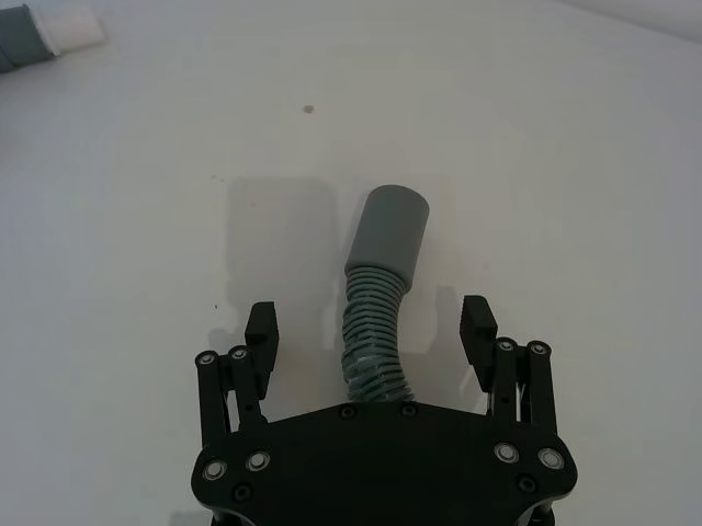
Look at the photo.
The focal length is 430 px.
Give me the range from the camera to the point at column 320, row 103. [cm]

21.6 centimetres.

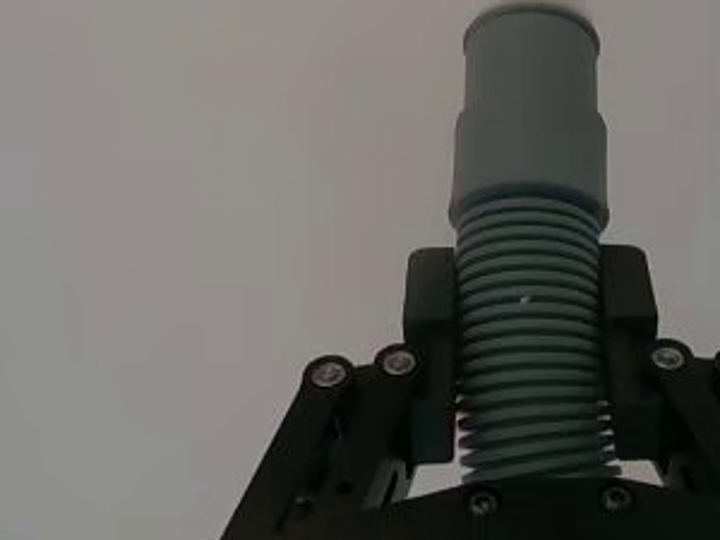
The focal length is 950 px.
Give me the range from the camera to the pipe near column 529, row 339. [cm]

14.7 centimetres.

